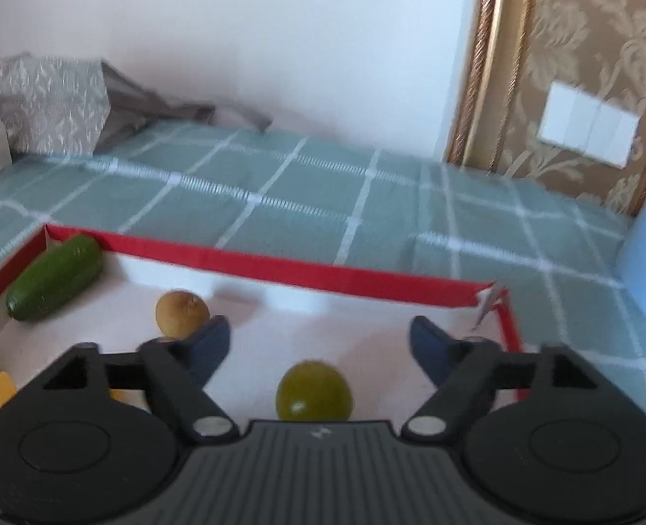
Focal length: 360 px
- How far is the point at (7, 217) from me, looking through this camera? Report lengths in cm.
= 26.1
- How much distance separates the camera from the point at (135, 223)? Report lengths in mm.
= 280
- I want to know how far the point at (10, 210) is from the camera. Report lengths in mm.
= 271
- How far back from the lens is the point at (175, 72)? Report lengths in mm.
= 591
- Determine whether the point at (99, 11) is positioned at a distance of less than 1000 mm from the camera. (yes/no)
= yes
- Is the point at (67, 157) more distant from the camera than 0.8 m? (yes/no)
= no
